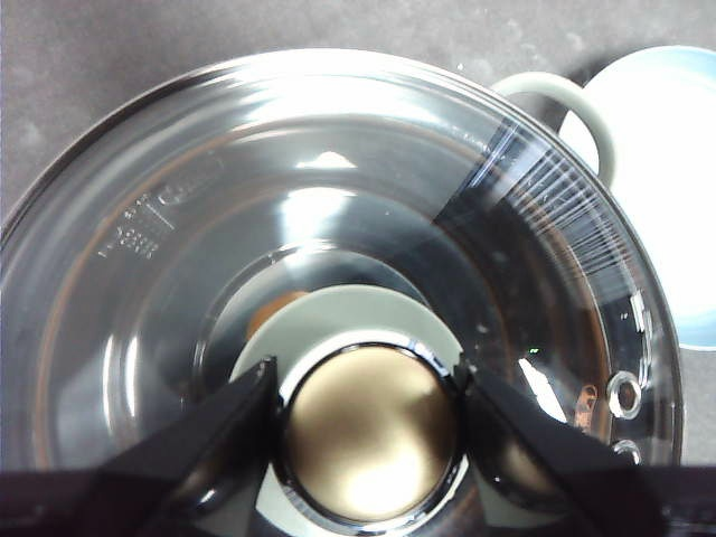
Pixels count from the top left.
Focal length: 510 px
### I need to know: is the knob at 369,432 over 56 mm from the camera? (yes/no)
Yes

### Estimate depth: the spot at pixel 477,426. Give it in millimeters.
The camera sees the spot at pixel 477,426 at a depth of 111 mm.

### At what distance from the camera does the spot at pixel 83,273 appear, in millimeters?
The spot at pixel 83,273 has a depth from the camera of 171 mm.

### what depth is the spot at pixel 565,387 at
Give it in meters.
Seen from the camera, the spot at pixel 565,387 lies at a depth of 0.197 m.

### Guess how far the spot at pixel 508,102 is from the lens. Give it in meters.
The estimated depth of the spot at pixel 508,102 from the camera is 0.185 m.

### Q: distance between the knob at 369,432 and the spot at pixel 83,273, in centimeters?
distance from the knob at 369,432 to the spot at pixel 83,273 is roughly 12.0 cm

